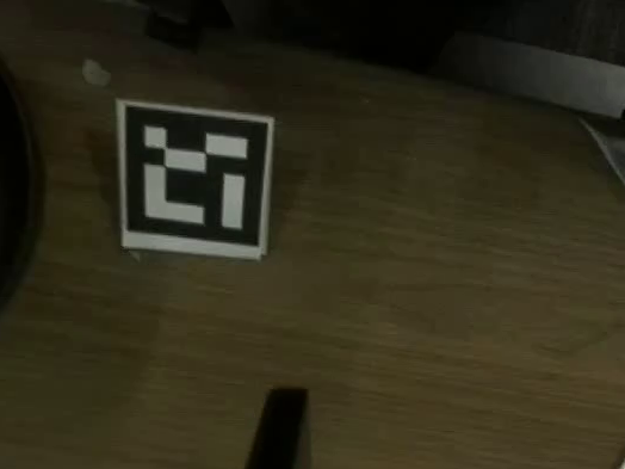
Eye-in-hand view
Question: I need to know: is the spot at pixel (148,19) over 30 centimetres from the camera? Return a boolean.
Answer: true

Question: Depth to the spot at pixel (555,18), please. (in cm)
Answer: 109.2

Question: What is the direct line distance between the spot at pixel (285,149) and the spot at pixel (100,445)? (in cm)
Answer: 16.7

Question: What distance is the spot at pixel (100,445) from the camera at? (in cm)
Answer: 42.3

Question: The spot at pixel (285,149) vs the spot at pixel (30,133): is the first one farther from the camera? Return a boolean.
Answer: true

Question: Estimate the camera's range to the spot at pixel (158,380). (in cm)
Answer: 42.2

